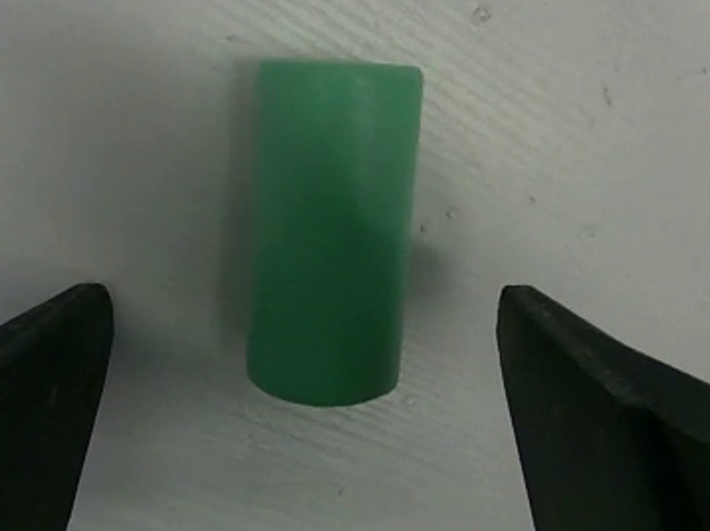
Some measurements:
gripper axis vs the smooth pale-green cylinder at (x=336, y=157): inside 2 inches? Return a boolean.

true

